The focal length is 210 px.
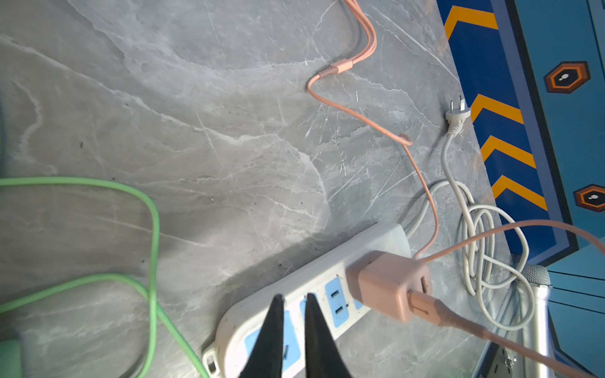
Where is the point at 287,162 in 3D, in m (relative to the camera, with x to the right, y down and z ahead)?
(-0.008, -0.019, 0.192)

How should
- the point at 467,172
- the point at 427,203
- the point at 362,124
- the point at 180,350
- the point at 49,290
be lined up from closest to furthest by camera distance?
the point at 49,290 < the point at 180,350 < the point at 362,124 < the point at 427,203 < the point at 467,172

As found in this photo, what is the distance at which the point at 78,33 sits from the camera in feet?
0.422

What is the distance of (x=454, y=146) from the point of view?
0.353m

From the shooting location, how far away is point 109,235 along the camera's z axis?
0.417 feet

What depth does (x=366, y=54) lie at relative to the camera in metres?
0.234

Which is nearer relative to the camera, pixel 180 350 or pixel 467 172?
pixel 180 350

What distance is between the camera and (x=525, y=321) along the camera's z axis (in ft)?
1.073

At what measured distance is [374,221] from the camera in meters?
0.242

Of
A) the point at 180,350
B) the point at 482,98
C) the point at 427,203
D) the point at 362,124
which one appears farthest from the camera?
the point at 482,98

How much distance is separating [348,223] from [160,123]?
183mm

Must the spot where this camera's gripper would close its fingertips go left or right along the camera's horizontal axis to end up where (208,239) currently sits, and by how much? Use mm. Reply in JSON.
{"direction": "left", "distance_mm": 64}

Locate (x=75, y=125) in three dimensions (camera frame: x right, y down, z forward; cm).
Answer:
(-12.9, -3.3, 12.4)

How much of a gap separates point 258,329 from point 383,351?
0.172 m

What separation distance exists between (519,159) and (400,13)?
1.180ft

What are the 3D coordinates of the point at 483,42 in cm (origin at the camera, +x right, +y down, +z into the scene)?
(35.1, -25.0, 39.7)

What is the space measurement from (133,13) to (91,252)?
5.81 inches

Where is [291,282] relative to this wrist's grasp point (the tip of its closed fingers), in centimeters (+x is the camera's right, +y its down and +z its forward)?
(-0.4, 1.9, 6.7)

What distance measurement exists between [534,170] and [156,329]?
2.035 ft

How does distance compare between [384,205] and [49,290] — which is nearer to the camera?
[49,290]

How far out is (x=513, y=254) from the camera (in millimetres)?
439

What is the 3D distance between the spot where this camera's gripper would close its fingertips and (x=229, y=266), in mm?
82

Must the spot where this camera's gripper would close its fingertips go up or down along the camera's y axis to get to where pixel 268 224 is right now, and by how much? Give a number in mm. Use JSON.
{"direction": "up", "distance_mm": 19}

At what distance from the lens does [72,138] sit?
0.403 feet

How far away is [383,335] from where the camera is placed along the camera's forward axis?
0.759 feet

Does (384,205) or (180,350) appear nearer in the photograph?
(180,350)

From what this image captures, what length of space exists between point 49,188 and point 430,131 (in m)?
0.402
